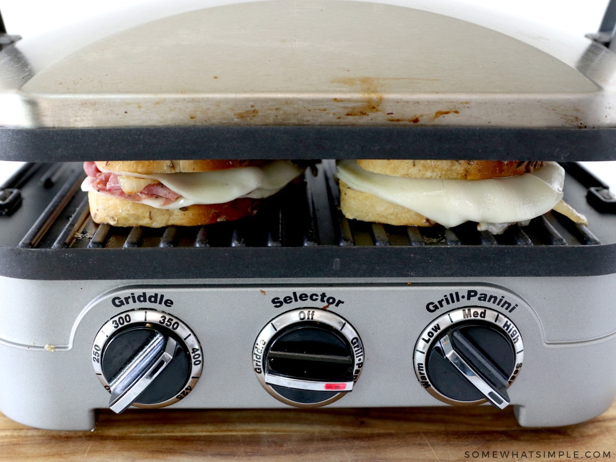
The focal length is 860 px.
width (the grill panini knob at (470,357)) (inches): 2.1
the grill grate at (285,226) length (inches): 11.1
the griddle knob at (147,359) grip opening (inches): 2.1
